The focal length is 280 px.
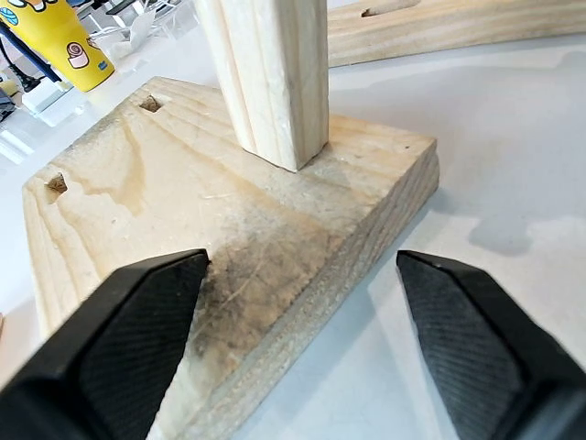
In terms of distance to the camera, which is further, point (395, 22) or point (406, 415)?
point (395, 22)

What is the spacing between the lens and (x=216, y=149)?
14.3cm

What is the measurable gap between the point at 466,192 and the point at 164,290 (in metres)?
0.120

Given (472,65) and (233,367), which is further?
(472,65)

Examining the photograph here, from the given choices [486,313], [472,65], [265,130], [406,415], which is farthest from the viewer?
[472,65]

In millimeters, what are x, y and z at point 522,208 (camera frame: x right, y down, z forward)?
(86, -12, 107)

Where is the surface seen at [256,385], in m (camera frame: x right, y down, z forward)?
(-0.014, 0.049, 0.093)

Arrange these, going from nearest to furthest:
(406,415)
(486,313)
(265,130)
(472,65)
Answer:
(486,313) → (406,415) → (265,130) → (472,65)

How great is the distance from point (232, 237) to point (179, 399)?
52mm

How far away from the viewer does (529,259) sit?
0.315ft

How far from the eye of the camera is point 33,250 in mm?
145

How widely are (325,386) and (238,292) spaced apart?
1.74 inches

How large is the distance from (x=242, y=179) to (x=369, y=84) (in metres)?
0.131

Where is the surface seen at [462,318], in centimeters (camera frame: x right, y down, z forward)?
(3.8, 1.8, 6.5)

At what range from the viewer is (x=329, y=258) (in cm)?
9.0

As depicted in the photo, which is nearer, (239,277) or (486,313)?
(486,313)

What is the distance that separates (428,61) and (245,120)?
14.2 centimetres

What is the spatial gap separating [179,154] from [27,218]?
0.108 m

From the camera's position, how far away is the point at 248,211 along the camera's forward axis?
0.107 meters

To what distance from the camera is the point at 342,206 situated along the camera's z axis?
99 millimetres

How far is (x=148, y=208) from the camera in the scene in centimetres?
13.3

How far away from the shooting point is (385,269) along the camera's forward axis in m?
0.109

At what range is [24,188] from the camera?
196mm
